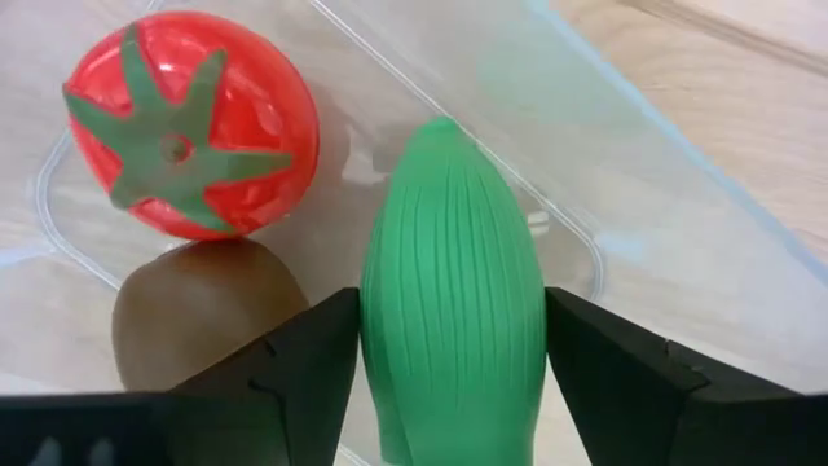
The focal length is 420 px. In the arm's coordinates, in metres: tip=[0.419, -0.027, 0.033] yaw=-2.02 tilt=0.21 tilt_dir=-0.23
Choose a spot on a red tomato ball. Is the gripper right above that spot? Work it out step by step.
Red tomato ball: pixel (188, 123)
Going straight down, the gripper lands at: (456, 310)
Gap right in the image ≈ -0.059 m
Gap up in the image ≈ 0.046 m
Image right, in the arm's axes = (cos(yaw), sin(yaw)) = (cos(-2.02), sin(-2.02)) = (-0.434, -0.901)
Image up, in the arm's axes = (-sin(yaw), cos(yaw)) = (0.901, -0.434)
Move = gap right * image right + gap up * image up = -0.059 * (-0.434, -0.901) + 0.046 * (0.901, -0.434) = (0.067, 0.033) m
New position = tip + move = (0.419, -0.027) + (0.067, 0.033) = (0.486, 0.006) m
Distance to move = sqrt(0.067^2 + 0.033^2) = 0.075 m
Lined up (within 0.02 m)? 0.075 >= 0.02, so no
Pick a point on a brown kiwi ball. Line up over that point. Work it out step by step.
Brown kiwi ball: pixel (194, 311)
Going straight down, the gripper lands at: (456, 310)
Gap right in the image ≈ -0.063 m
Gap up in the image ≈ 0.003 m
Image right, in the arm's axes = (cos(yaw), sin(yaw)) = (cos(-2.02), sin(-2.02)) = (-0.434, -0.901)
Image up, in the arm's axes = (-sin(yaw), cos(yaw)) = (0.901, -0.434)
Move = gap right * image right + gap up * image up = -0.063 * (-0.434, -0.901) + 0.003 * (0.901, -0.434) = (0.030, 0.055) m
New position = tip + move = (0.419, -0.027) + (0.030, 0.055) = (0.449, 0.028) m
Distance to move = sqrt(0.030^2 + 0.055^2) = 0.063 m
Lined up to begin with (within 0.02 m)? 0.063 >= 0.02, so no
